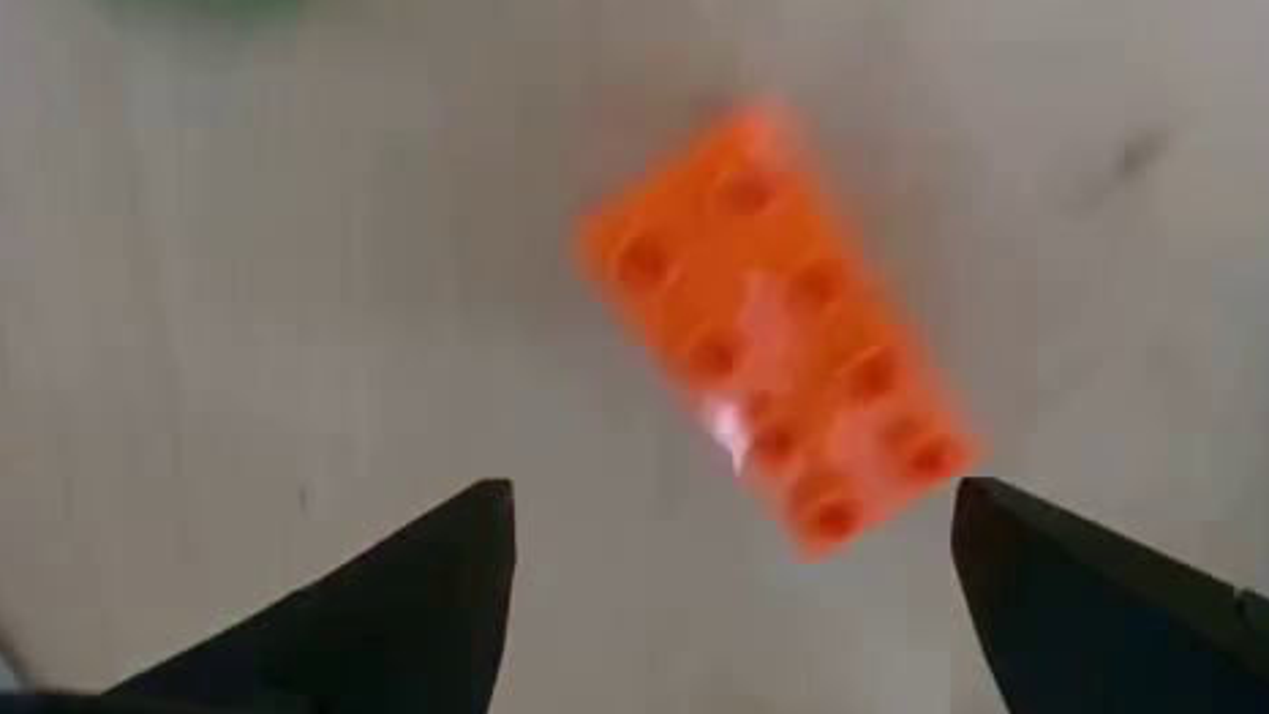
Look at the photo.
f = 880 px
The distance between the lens and the orange eight-stud block at (x=780, y=333) is 12.0 cm.
A gripper closing on the orange eight-stud block at (x=780, y=333) needs an opening of about 3.0 cm.
The maximum extent of the orange eight-stud block at (x=780, y=333) is roughly 6.0 cm.
